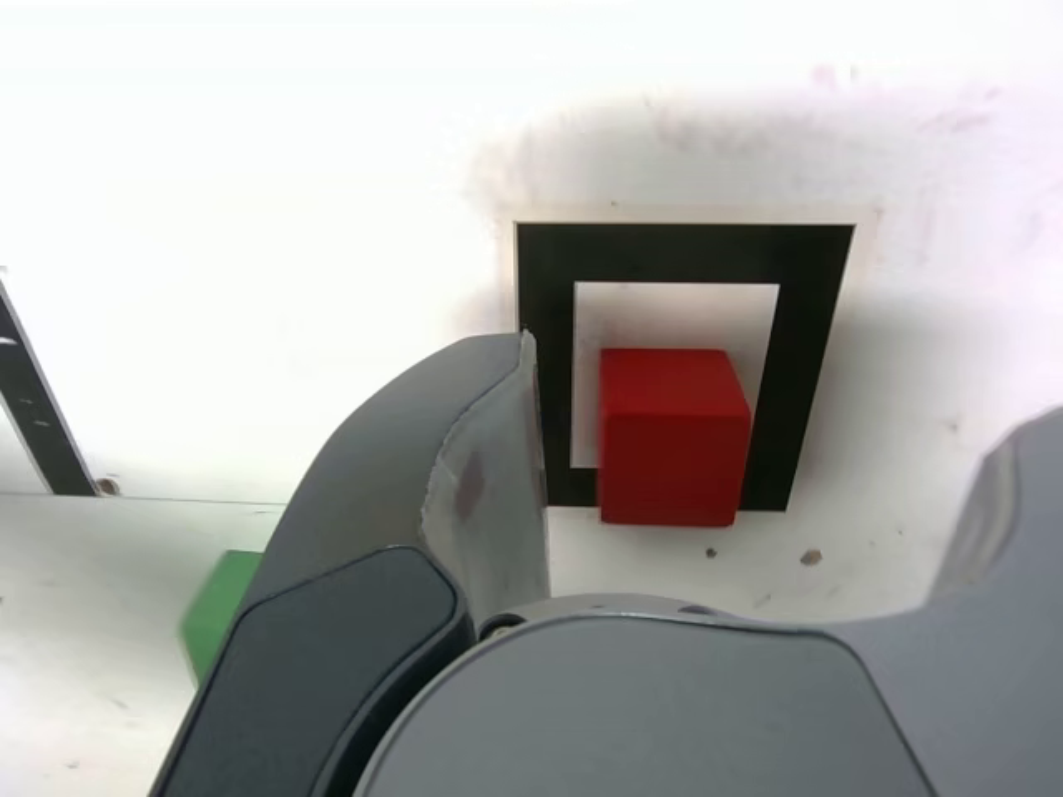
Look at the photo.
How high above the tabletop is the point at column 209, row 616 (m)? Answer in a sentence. It's 0.033 m up.
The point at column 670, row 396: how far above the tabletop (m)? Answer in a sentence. Its height is 0.029 m.
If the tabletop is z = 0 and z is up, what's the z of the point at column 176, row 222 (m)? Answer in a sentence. Its height is 0.000 m.
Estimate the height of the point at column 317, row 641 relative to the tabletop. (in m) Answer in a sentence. Its height is 0.146 m.
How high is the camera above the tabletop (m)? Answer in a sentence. The camera is at 0.190 m.
